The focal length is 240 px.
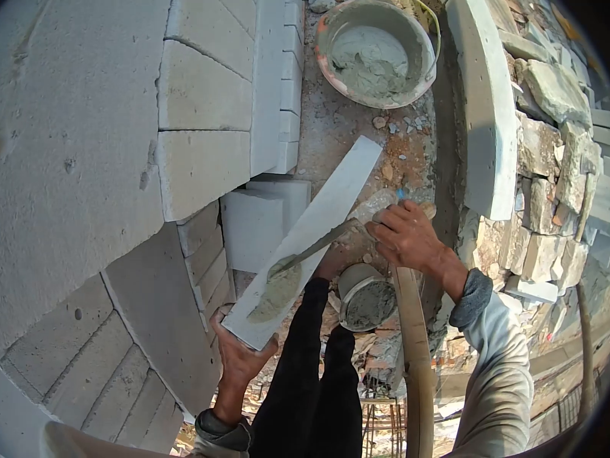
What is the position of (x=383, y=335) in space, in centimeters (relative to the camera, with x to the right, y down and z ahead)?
(38.8, 50.1, 99.8)

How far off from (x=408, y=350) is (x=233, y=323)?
1.290ft

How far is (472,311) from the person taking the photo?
263 millimetres

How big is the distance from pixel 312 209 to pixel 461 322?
1.111ft

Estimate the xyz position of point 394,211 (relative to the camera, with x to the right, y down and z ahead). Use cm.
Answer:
(13.7, -2.8, 34.1)

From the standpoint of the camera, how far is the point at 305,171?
762mm

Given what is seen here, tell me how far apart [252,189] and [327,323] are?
69.2 centimetres

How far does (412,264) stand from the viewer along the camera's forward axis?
33.3 centimetres

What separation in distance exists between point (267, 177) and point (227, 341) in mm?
558

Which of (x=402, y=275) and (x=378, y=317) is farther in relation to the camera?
(x=378, y=317)

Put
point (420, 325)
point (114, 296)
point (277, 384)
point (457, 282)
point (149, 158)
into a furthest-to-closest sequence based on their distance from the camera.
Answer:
point (277, 384) > point (420, 325) > point (457, 282) > point (114, 296) > point (149, 158)

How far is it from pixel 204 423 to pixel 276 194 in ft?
1.951

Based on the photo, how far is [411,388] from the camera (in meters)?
0.377

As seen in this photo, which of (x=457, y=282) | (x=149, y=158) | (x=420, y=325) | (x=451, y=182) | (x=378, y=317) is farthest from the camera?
(x=378, y=317)

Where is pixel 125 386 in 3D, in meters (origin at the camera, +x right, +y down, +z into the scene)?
(-0.261, 0.236, 0.211)

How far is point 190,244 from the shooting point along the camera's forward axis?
0.438m

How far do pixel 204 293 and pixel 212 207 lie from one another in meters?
0.211

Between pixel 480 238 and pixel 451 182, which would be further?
pixel 480 238

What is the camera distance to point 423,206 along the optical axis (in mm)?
357

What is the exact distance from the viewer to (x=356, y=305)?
81.9 centimetres

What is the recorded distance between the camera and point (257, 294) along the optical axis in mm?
349

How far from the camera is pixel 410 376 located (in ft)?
1.290

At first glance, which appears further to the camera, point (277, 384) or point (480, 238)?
point (480, 238)
